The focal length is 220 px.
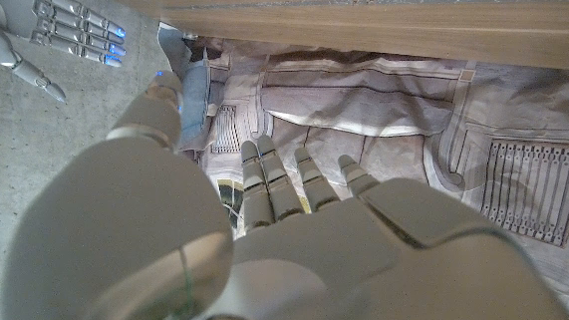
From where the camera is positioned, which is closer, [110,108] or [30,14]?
[30,14]

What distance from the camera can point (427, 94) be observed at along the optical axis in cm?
58.3

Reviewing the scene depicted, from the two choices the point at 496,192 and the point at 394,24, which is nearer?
the point at 394,24

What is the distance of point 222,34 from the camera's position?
0.880 m

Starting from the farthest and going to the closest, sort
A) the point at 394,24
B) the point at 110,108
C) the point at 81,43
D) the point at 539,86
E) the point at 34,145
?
the point at 110,108
the point at 34,145
the point at 539,86
the point at 394,24
the point at 81,43

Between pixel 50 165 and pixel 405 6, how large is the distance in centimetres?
111.1

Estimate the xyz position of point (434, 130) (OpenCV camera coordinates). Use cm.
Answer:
(36.7, -6.7, 55.9)

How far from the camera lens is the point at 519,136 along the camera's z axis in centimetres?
49.3

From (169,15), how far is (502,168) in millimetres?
1066

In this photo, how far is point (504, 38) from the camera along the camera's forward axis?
0.396m

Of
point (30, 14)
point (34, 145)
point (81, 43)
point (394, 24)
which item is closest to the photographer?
point (30, 14)

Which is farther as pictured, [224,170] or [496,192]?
[224,170]

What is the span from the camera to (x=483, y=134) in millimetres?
528

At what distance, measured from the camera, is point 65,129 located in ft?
2.507

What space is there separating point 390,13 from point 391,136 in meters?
0.297

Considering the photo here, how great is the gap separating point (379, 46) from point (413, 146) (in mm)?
249

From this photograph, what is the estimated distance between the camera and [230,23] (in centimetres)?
70.7

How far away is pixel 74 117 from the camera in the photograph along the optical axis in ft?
2.547

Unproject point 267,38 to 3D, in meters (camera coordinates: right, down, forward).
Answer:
(-0.059, -0.377, 0.760)

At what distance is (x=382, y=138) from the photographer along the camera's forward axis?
25.03 inches

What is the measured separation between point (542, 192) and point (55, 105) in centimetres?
133.5

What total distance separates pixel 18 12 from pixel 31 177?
67.9 cm

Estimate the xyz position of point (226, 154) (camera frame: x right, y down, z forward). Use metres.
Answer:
(-0.241, -0.022, 0.917)
